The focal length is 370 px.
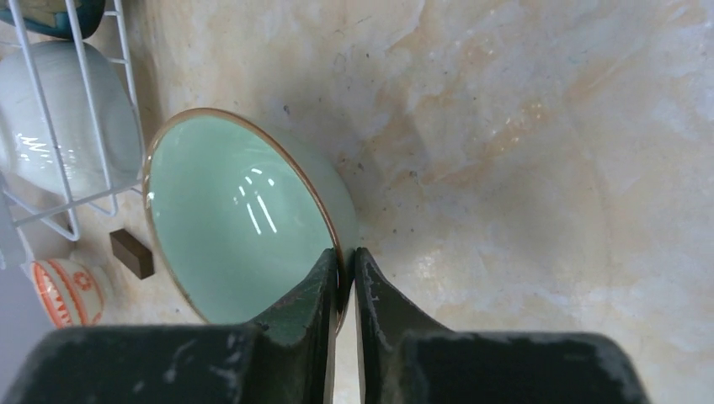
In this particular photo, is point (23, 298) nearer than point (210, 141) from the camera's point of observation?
No

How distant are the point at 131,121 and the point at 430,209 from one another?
0.722 feet

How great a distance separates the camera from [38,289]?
477 mm

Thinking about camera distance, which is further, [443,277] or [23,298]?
[23,298]

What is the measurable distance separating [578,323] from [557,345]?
14.0 cm

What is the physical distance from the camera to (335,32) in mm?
172

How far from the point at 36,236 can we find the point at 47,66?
0.344 metres

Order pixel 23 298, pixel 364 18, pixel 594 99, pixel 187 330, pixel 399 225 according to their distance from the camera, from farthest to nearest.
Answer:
1. pixel 23 298
2. pixel 399 225
3. pixel 364 18
4. pixel 594 99
5. pixel 187 330

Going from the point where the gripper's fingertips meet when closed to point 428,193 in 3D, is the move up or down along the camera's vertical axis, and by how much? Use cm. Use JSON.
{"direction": "up", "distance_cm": 2.6}

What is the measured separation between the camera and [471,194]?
0.516 feet

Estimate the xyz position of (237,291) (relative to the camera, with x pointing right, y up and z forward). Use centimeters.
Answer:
(-6.6, -4.8, 19.9)

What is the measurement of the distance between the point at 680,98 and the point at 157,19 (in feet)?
0.961

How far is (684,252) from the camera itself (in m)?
0.120

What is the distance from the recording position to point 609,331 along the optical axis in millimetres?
141

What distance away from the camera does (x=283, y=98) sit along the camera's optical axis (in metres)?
0.204

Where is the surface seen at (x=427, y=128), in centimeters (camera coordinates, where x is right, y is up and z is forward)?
(3.1, 3.3, 16.0)

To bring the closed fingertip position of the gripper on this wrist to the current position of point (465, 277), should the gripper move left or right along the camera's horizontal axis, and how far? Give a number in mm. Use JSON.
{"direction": "right", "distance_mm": 55}

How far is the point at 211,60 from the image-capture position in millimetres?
229

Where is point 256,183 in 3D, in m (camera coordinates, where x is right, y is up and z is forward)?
(-0.054, 0.011, 0.195)

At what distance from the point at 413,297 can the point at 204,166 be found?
127mm

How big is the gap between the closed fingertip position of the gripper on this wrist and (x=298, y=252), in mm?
55

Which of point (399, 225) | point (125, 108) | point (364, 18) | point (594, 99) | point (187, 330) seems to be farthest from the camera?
point (125, 108)

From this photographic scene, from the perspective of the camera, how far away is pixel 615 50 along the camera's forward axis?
0.378ft

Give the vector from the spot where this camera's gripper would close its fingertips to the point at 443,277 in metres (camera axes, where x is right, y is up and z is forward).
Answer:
(0.046, -0.015, 0.029)

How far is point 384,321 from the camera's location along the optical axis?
7.6cm

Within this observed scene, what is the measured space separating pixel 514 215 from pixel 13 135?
11.63 inches

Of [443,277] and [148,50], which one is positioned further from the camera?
[148,50]
